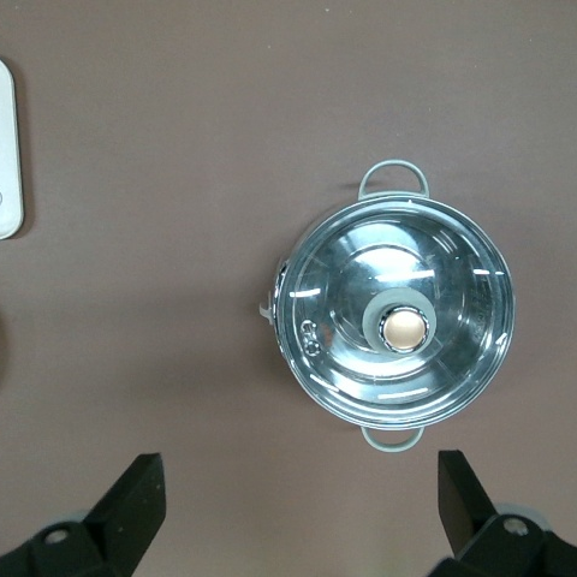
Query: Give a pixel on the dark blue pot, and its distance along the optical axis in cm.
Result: I'd need a view that shows the dark blue pot, and this one doesn't.
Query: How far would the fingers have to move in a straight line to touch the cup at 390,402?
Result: I don't see any cup in this image.
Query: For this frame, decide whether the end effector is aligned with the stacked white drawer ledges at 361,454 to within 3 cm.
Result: I can't spot any stacked white drawer ledges.
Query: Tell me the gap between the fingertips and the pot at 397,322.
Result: about 27.3 cm
